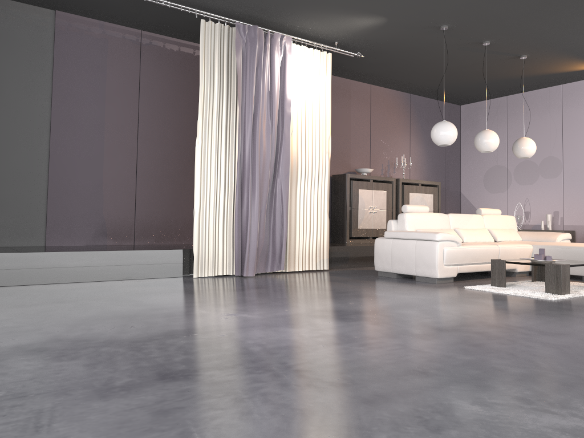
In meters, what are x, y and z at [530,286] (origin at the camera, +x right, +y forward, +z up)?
(2.40, 5.10, -0.93)

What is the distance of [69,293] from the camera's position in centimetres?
418

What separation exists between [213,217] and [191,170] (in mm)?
1340

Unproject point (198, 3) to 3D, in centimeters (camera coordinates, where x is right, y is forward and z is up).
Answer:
(-103, 556, 209)

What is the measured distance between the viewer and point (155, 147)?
6.43 m

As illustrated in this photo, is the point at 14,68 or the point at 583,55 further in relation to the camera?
the point at 583,55

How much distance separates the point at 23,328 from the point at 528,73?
25.4 ft

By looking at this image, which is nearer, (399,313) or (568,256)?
(399,313)

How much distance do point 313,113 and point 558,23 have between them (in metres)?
3.06

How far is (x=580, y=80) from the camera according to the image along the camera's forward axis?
825 cm

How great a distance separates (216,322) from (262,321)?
11.0 inches

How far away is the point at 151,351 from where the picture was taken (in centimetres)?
240

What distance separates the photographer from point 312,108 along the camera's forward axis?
6465 millimetres

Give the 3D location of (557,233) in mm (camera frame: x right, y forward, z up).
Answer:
(3579, 6809, -533)

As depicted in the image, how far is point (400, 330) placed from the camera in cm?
296

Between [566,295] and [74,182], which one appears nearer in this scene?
[566,295]

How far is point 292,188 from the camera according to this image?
622cm

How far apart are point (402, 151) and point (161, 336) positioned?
7.11m

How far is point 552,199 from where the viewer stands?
853 centimetres

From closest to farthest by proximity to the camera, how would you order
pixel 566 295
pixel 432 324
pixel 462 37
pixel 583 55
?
1. pixel 432 324
2. pixel 566 295
3. pixel 462 37
4. pixel 583 55

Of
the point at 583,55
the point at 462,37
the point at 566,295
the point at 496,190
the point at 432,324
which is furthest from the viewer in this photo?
the point at 496,190

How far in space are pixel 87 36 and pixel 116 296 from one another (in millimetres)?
3478

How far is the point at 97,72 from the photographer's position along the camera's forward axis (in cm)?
604
